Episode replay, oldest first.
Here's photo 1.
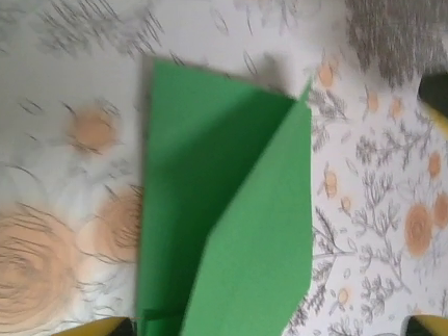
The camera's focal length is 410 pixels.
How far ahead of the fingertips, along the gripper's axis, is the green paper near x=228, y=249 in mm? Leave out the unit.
68
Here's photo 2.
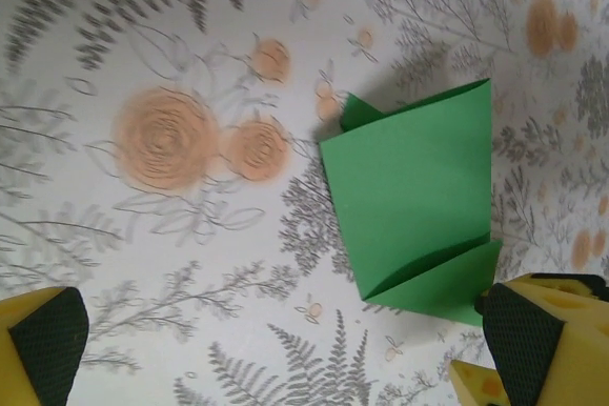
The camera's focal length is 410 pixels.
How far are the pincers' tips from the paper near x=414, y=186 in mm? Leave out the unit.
152
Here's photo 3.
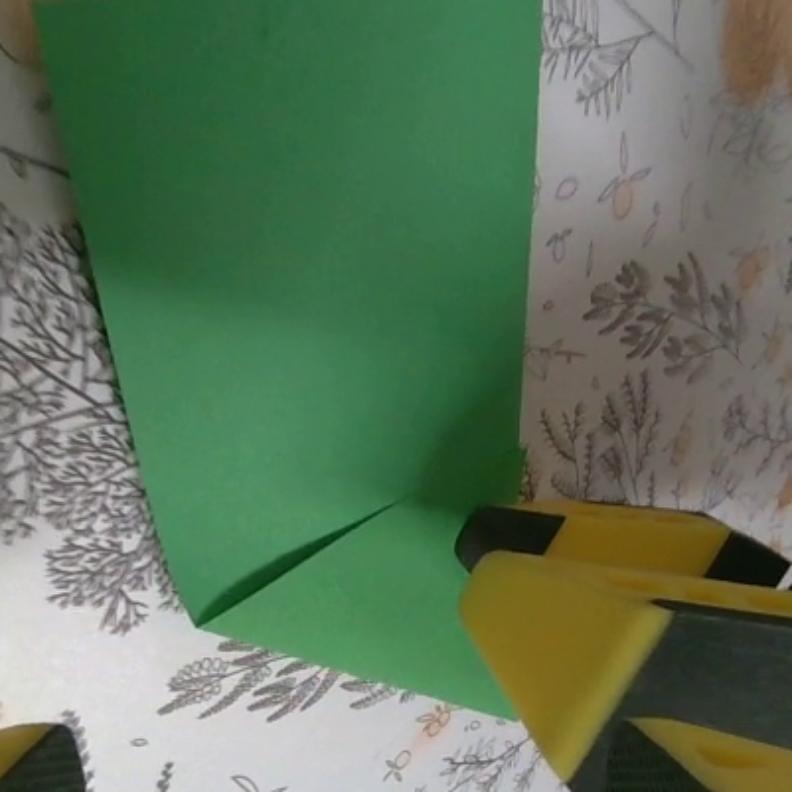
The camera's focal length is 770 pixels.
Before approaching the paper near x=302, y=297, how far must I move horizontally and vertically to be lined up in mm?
left: 7; up: 40
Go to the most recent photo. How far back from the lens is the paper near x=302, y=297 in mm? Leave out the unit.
140
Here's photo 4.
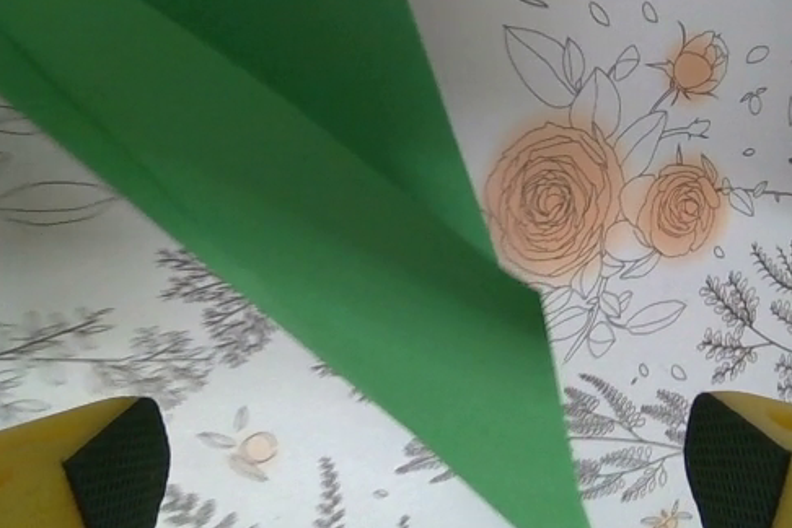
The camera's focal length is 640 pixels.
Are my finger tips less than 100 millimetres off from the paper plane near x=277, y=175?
Yes
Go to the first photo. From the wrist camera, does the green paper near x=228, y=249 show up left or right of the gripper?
left
